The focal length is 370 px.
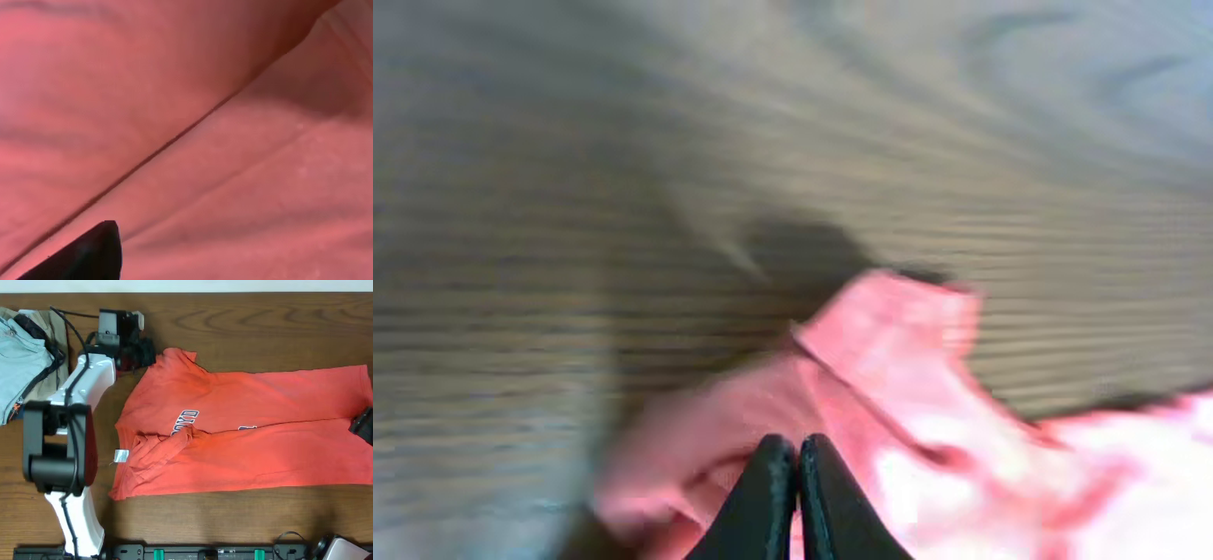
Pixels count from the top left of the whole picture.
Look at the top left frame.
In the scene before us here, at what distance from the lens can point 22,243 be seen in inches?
9.74

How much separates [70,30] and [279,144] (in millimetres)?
140

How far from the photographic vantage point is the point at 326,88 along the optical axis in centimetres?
17.2

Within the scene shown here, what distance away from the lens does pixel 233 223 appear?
0.194m

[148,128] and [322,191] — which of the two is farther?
[148,128]

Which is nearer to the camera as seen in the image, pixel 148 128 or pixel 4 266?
pixel 148 128

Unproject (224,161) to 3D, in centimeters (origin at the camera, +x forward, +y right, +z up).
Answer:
(19.4, 2.0, -1.1)

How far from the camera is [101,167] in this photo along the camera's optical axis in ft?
0.734

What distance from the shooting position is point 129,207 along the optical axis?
0.713 feet

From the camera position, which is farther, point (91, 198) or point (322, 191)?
point (91, 198)

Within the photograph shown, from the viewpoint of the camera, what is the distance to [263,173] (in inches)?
7.33

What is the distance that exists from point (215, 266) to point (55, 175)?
0.108 meters

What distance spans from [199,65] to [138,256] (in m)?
0.110

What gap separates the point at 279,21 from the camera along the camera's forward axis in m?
0.179

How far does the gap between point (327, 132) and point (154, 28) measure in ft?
0.358

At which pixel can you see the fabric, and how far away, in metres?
[170, 80], 0.205 metres

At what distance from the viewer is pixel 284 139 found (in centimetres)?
18.1

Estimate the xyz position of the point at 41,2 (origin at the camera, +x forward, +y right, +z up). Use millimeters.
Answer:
(235, -86, 83)
